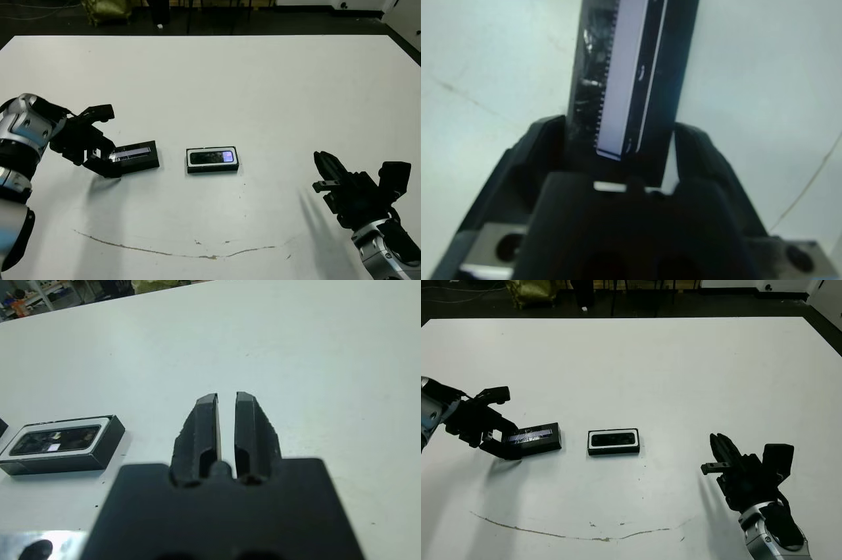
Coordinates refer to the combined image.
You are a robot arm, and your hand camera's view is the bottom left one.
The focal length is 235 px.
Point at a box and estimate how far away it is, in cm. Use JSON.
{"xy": [61, 457], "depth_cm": 20.1}
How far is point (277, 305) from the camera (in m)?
0.41
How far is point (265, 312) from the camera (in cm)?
40.1
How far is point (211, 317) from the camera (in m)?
0.43
